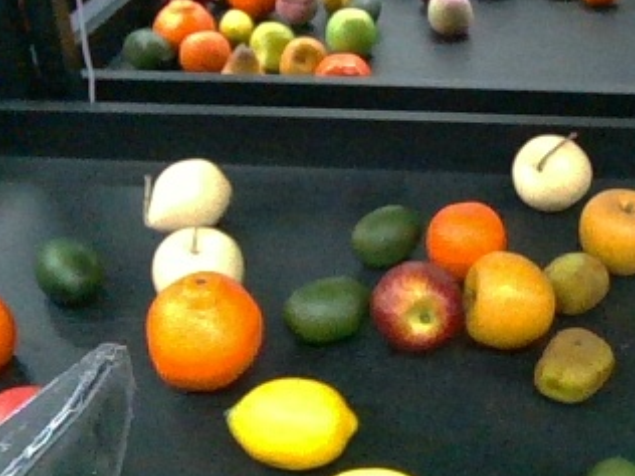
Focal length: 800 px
Input: From where this photo was taken, how far away is the spot at x=11, y=51?
Output: Approx. 1.03 metres.
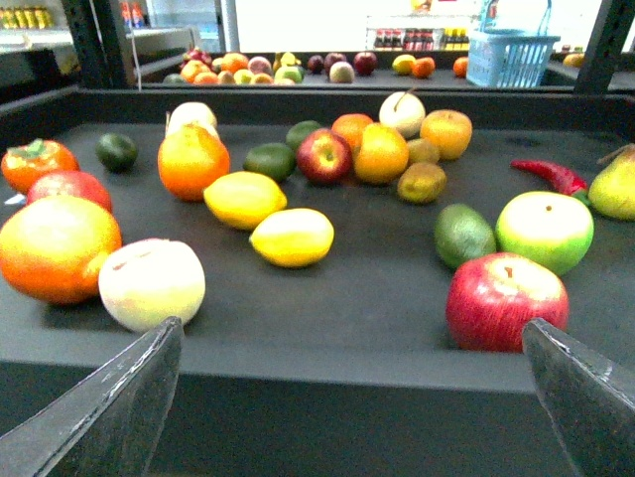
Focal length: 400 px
Input: From where this photo was taken, how far away is the red apple at x=505, y=297?
Output: Approx. 0.25 metres.
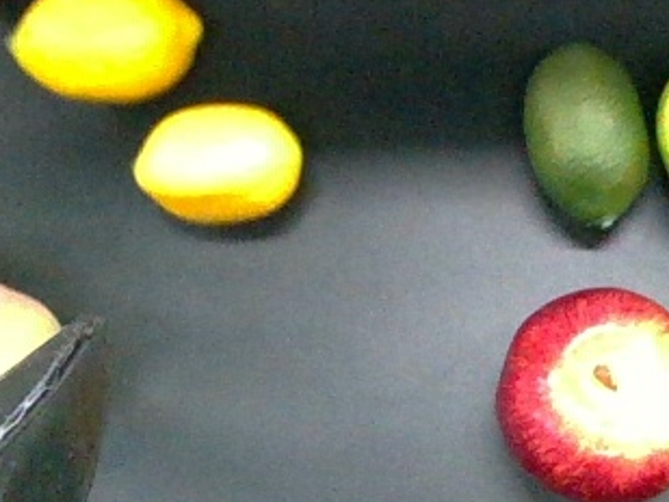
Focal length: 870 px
Input: From where this photo was taken, how far away is the red apple at x=605, y=397?
Output: Approx. 0.32 metres.
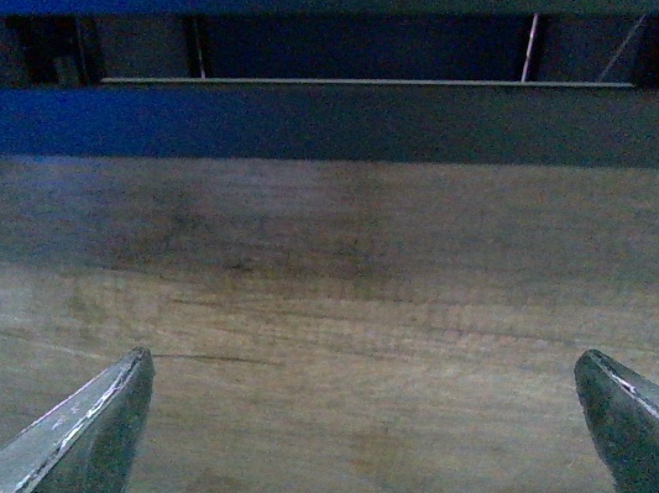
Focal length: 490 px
Input: From where this photo was taken, how far away is the wood-grain panel at x=333, y=324?
Output: Approx. 0.23 metres.
